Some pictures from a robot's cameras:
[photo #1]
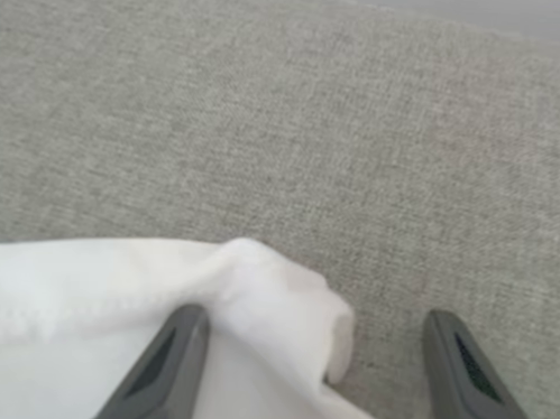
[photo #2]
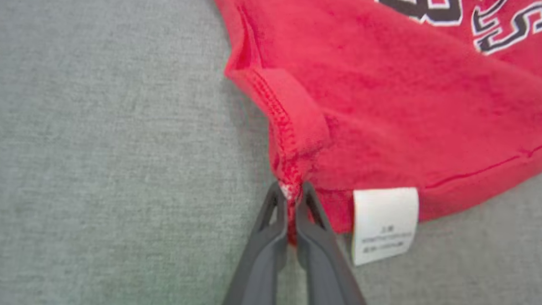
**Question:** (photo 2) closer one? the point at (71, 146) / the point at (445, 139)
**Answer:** the point at (71, 146)

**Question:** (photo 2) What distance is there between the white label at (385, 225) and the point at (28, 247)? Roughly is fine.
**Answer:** 13 cm

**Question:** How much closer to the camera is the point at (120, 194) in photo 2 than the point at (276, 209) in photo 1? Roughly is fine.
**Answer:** 3 cm

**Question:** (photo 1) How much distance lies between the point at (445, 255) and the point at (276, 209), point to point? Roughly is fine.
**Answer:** 4 cm

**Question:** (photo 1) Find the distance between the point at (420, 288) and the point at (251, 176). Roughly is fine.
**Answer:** 5 cm

